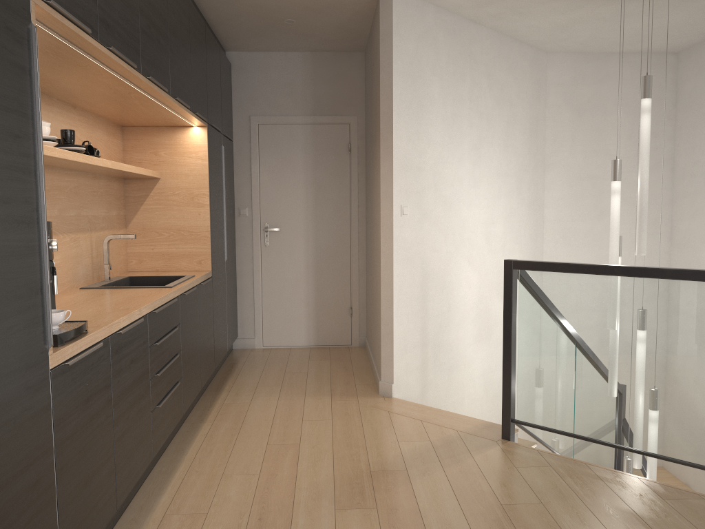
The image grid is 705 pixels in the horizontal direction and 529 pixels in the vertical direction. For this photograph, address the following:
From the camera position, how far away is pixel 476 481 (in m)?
2.87

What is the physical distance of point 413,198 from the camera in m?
4.21

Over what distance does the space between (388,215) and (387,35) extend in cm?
117

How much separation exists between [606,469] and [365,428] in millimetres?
1307

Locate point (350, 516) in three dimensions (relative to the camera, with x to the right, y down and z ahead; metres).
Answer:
(-0.01, 1.05, 2.55)

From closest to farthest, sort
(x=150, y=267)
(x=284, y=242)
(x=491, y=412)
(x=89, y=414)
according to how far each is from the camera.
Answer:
(x=89, y=414)
(x=150, y=267)
(x=491, y=412)
(x=284, y=242)

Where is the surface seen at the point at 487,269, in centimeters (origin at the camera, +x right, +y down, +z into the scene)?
(110, 4, 500)

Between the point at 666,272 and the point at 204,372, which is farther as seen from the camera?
the point at 204,372

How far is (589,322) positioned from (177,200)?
113 inches

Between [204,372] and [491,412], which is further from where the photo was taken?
[491,412]

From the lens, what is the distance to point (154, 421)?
2907 mm

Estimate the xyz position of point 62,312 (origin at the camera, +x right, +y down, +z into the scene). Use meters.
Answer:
(-0.97, 0.16, 2.04)

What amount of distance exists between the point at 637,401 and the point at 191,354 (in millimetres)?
2482

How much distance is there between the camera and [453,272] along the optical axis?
4628 mm

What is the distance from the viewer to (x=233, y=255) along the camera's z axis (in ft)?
18.0

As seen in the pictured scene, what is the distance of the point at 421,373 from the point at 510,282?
1344 mm

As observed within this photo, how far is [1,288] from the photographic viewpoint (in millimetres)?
1548

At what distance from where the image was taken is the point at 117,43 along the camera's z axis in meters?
2.45

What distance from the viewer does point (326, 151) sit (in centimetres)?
558

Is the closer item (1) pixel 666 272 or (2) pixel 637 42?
(1) pixel 666 272

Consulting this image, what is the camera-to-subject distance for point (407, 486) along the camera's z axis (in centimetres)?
282

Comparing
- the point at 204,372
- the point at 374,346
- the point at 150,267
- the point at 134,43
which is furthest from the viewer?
the point at 374,346

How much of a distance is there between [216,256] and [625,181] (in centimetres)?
382
